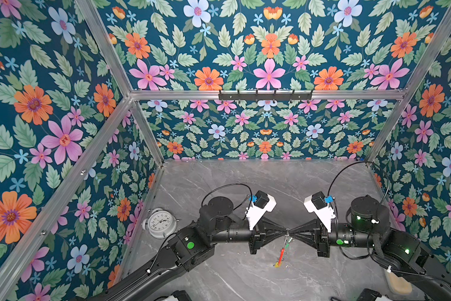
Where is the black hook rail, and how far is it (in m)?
(294, 96), 0.933 m
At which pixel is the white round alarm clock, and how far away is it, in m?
(160, 223), 0.940 m
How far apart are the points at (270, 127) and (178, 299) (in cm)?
83.4
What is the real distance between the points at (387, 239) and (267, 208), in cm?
27.1
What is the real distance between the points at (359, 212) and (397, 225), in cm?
75.4
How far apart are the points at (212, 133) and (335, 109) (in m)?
0.616
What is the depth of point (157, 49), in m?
0.817
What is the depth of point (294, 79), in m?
0.916
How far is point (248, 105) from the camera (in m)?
1.011
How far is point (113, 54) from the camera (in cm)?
82.4
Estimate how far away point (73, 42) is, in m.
0.685
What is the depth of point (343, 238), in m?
0.511
